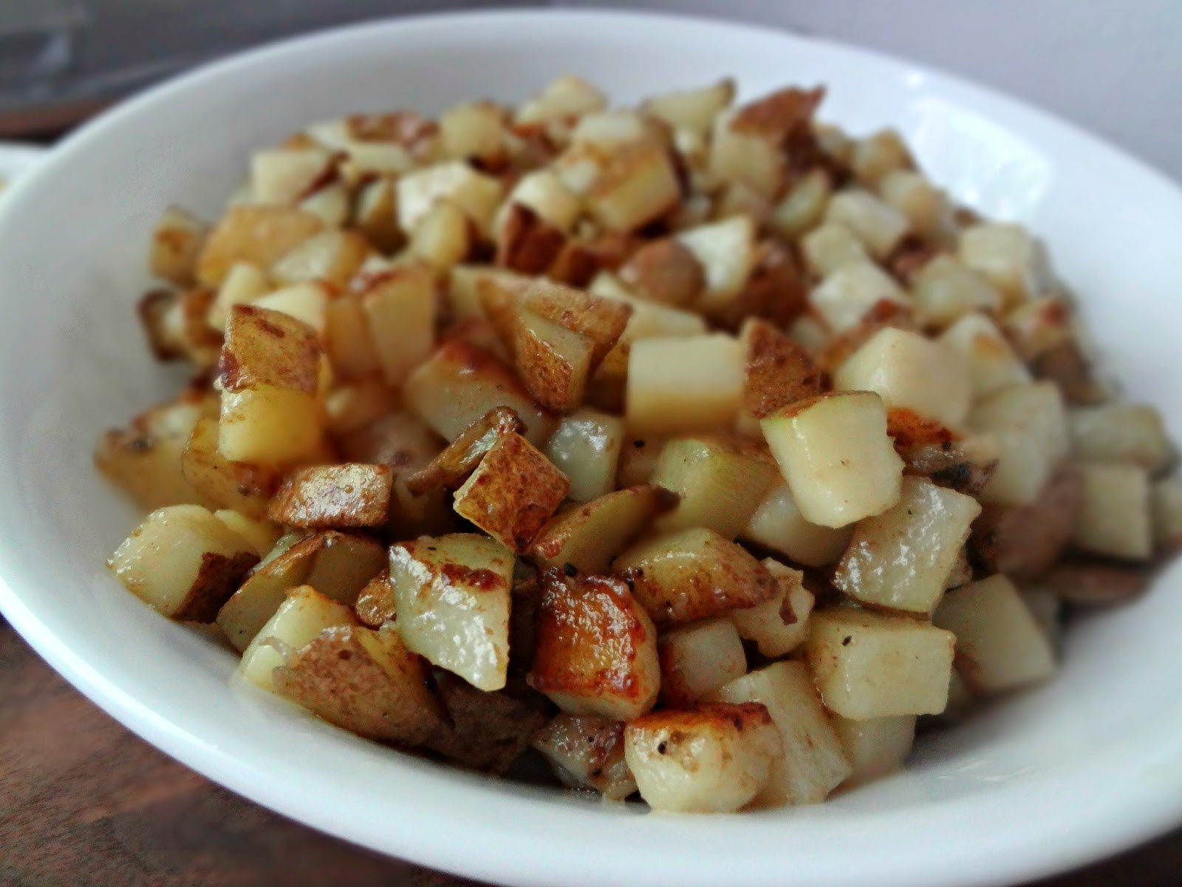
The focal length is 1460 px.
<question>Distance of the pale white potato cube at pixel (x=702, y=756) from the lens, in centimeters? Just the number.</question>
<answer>16.2</answer>
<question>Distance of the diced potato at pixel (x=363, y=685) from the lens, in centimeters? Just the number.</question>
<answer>16.6</answer>
